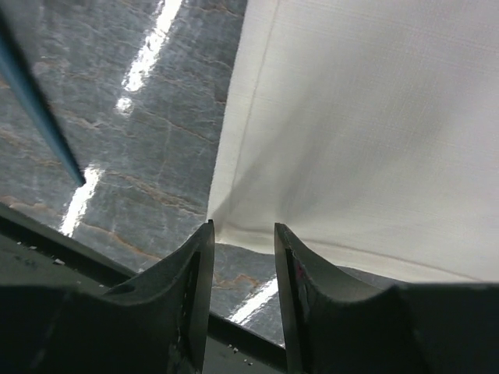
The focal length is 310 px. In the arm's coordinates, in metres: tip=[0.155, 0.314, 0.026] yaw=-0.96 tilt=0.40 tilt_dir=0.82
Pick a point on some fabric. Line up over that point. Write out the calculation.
Fabric: at (359, 142)
Where the gripper would land: (246, 213)
Offset right in the image ~ 0.052 m
Offset up in the image ~ 0.042 m
Image right, in the arm's axes = (cos(yaw), sin(yaw)) = (cos(-0.96), sin(-0.96)) = (0.574, -0.819)
Image up, in the arm's axes = (-sin(yaw), cos(yaw)) = (0.819, 0.574)
Move = offset right * image right + offset up * image up = 0.052 * (0.574, -0.819) + 0.042 * (0.819, 0.574) = (0.064, -0.018) m
New position = tip + move = (0.155, 0.314) + (0.064, -0.018) = (0.219, 0.296) m
Length of the move = sqrt(0.064**2 + (-0.018)**2) = 0.066 m
Lined up before moving (within 0.02 m)? 0.066 >= 0.02, so no
